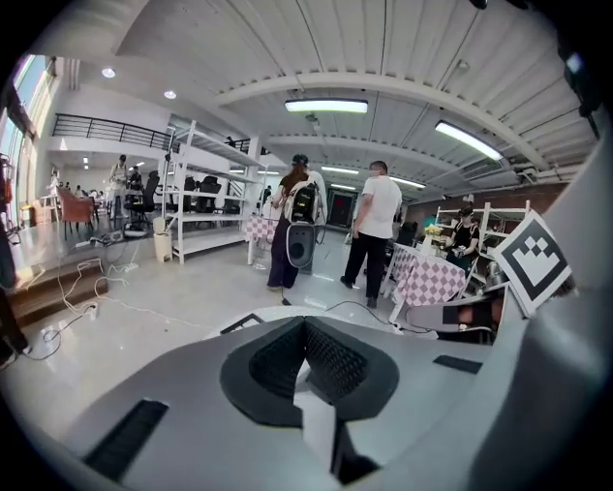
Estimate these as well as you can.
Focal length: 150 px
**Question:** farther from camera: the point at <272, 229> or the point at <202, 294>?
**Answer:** The point at <272, 229>

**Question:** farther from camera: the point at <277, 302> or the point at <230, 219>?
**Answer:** The point at <230, 219>

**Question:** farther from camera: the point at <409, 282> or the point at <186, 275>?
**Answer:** The point at <186, 275>

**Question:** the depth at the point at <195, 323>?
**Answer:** 0.93 m

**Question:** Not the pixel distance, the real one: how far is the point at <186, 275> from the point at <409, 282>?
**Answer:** 2.51 m

